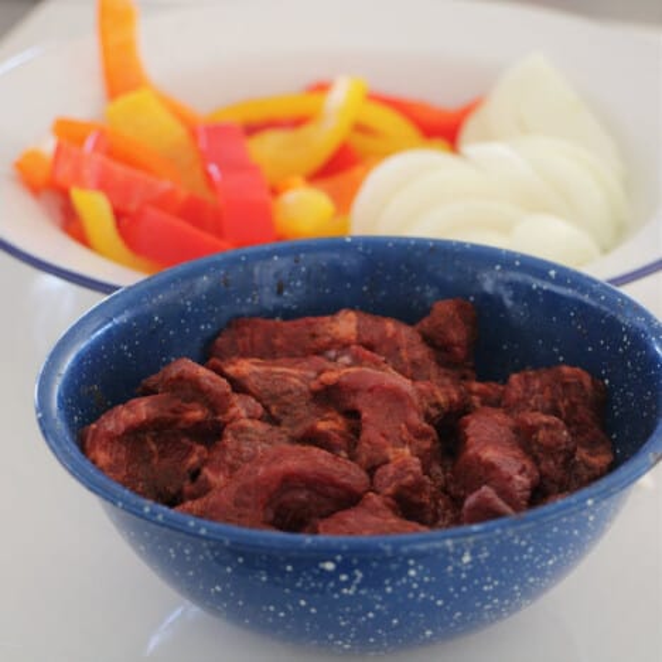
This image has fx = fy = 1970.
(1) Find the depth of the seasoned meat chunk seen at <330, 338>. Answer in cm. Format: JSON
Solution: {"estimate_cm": 48.9}
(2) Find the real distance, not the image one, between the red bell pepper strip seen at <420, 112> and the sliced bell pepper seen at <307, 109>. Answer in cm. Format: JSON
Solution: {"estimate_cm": 4.2}
